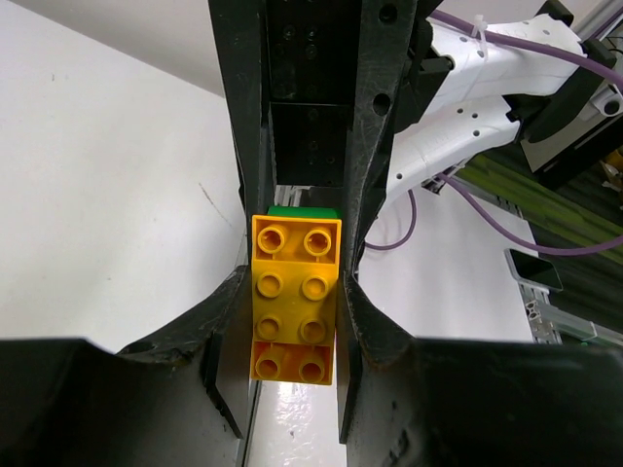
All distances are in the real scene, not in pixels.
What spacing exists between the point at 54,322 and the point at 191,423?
0.403 m

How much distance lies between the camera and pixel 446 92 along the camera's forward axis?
32.7cm

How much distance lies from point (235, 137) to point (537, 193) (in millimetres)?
3388

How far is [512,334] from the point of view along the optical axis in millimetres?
690

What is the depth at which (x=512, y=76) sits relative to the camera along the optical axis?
352 millimetres

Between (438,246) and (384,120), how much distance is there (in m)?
0.615

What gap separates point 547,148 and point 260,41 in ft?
11.693

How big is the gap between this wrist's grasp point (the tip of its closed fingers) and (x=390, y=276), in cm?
50.6

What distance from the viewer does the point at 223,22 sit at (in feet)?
0.498

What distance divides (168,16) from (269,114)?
606 mm

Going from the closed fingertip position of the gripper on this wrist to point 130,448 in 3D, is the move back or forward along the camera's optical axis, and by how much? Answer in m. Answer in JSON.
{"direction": "back", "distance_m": 0.094}

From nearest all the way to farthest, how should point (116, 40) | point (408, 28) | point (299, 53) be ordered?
point (408, 28), point (299, 53), point (116, 40)

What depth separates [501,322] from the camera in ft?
2.278

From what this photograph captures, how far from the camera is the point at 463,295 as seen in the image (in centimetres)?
68.7

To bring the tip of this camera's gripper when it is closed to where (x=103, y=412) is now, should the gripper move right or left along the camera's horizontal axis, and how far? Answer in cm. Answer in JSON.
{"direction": "left", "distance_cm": 2.0}

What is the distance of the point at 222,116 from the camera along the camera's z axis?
663 millimetres

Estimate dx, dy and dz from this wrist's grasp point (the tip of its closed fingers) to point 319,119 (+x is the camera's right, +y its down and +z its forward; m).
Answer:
(0.010, -0.075, 0.041)

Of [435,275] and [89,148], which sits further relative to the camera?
[435,275]

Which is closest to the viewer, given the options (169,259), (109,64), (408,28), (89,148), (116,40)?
(408,28)

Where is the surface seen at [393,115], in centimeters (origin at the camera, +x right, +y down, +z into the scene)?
(3.8, -5.7, 17.7)

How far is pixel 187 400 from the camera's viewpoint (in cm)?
6.9

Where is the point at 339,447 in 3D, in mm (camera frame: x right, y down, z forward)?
(32, 246, 444)

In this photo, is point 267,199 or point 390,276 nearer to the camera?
point 267,199

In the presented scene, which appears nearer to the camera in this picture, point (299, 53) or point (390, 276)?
point (299, 53)

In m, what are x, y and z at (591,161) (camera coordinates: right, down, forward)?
(2.153, -0.585, 2.910)

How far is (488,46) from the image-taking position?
0.324 metres

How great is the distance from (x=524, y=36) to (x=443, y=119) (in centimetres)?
12.2
